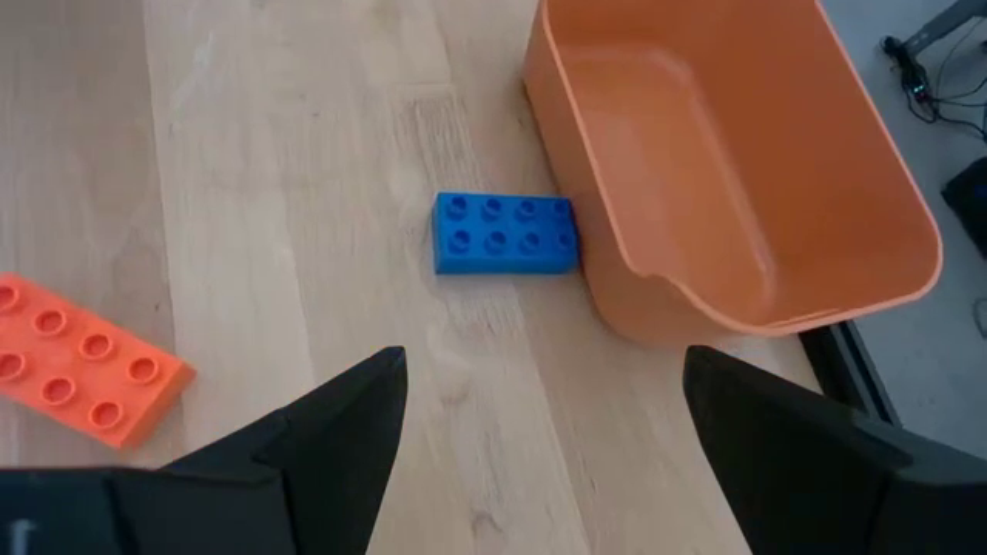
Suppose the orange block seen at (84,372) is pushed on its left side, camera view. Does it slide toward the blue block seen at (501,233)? yes
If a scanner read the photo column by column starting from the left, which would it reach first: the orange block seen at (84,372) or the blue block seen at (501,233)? the orange block
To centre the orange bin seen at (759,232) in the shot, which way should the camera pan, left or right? right
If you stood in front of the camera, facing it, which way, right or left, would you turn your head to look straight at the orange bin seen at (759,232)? left
